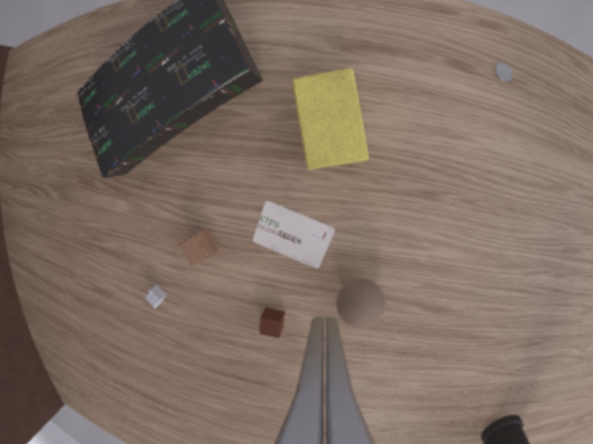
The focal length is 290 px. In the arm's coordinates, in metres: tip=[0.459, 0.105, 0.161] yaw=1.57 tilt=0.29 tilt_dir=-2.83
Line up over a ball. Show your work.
Ball: pixel (361, 302)
Spot straight below the gripper: (340, 223)
Gap right in the image ≈ 0.026 m
Gap up in the image ≈ -0.071 m
Image right, in the arm's axes = (cos(yaw), sin(yaw)) = (cos(1.57), sin(1.57)) = (0.001, 1.000)
Image up, in the arm's axes = (-sin(yaw), cos(yaw)) = (-1.000, 0.001)
Move = gap right · image right + gap up · image up = 0.026 · (0.001, 1.000) + (-0.071) · (-1.000, 0.001) = (0.071, 0.026) m
Goal = tip + move = (0.459, 0.105) + (0.071, 0.026) = (0.530, 0.131) m
Distance to move = √(0.071² + 0.026²) = 0.076 m
Lined up before moving (within 0.02 m)? 0.076 ≥ 0.02, so no
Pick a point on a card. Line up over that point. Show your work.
Card: pixel (293, 235)
Spot straight below the gripper: (340, 223)
Gap right in the image ≈ -0.053 m
Gap up in the image ≈ -0.015 m
Image right, in the arm's axes = (cos(yaw), sin(yaw)) = (cos(1.57), sin(1.57)) = (0.001, 1.000)
Image up, in the arm's axes = (-sin(yaw), cos(yaw)) = (-1.000, 0.001)
Move = gap right · image right + gap up · image up = -0.053 · (0.001, 1.000) + (-0.015) · (-1.000, 0.001) = (0.015, -0.053) m
Goal = tip + move = (0.459, 0.105) + (0.015, -0.053) = (0.474, 0.052) m
Distance to move = √(0.015² + (-0.053)²) = 0.055 m
Lined up before moving (within 0.02 m)? 0.055 ≥ 0.02, so no
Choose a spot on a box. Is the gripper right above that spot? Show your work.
Box: pixel (165, 80)
Spot straight below the gripper: (340, 223)
Gap right in the image ≈ -0.188 m
Gap up in the image ≈ 0.167 m
Image right, in the arm's axes = (cos(yaw), sin(yaw)) = (cos(1.57), sin(1.57)) = (0.001, 1.000)
Image up, in the arm's axes = (-sin(yaw), cos(yaw)) = (-1.000, 0.001)
Move = gap right · image right + gap up · image up = -0.188 · (0.001, 1.000) + 0.167 · (-1.000, 0.001) = (-0.167, -0.188) m
Goal = tip + move = (0.459, 0.105) + (-0.167, -0.188) = (0.292, -0.083) m
Distance to move = √((-0.167)² + (-0.188)²) = 0.251 m
Lined up (within 0.02 m)? 0.251 ≥ 0.02, so no
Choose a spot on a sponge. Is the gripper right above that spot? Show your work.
Sponge: pixel (330, 118)
Spot straight below the gripper: (340, 223)
Gap right in the image ≈ -0.008 m
Gap up in the image ≈ 0.112 m
Image right, in the arm's axes = (cos(yaw), sin(yaw)) = (cos(1.57), sin(1.57)) = (0.001, 1.000)
Image up, in the arm's axes = (-sin(yaw), cos(yaw)) = (-1.000, 0.001)
Move = gap right · image right + gap up · image up = -0.008 · (0.001, 1.000) + 0.112 · (-1.000, 0.001) = (-0.112, -0.008) m
Goal = tip + move = (0.459, 0.105) + (-0.112, -0.008) = (0.347, 0.097) m
Distance to move = √((-0.112)² + (-0.008)²) = 0.112 m
Lined up (within 0.02 m)? 0.112 ≥ 0.02, so no
